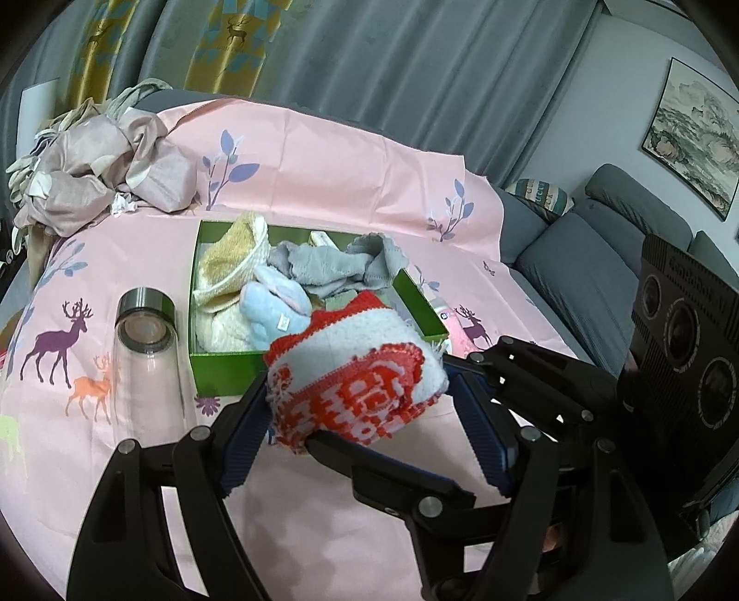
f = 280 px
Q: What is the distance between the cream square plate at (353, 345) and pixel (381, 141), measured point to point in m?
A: I can't find the cream square plate in this picture.
Q: Point to a grey cloth, then give the depth in m.
A: (333, 268), 0.304 m
Q: Give a pixel on a light blue plush, and its distance along the optical axis in m.
A: (273, 319), 0.222 m
Q: At which pixel can you see the green box, and how far away, in m?
A: (222, 370), 0.198 m
Q: Looking at this photo, is the yellow towel farther from the camera than pixel (339, 98)?
A: no
